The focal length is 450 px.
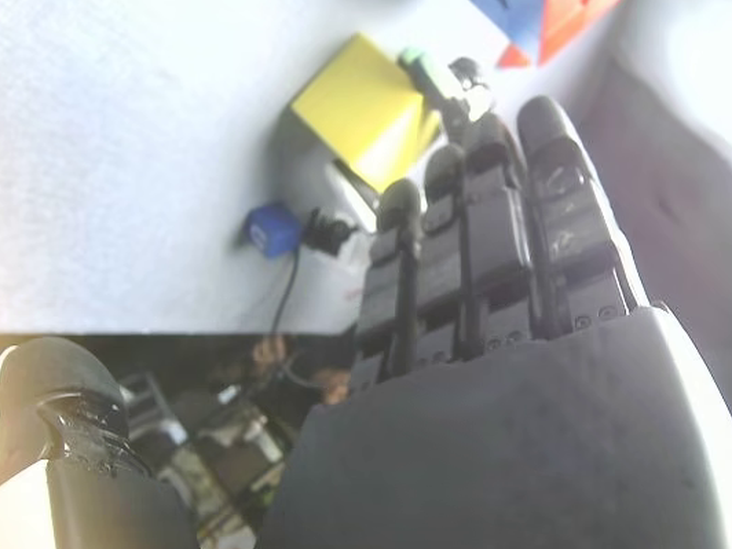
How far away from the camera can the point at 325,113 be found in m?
0.325

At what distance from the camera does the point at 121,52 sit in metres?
0.230

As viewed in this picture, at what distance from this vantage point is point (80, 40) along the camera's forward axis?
0.704ft

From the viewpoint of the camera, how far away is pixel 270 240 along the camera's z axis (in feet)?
1.281

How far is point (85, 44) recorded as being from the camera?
0.217 meters

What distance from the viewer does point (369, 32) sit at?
0.331 meters

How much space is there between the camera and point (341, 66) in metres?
0.326

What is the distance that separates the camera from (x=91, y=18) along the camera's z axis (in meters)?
0.210

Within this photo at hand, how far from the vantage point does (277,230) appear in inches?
15.45
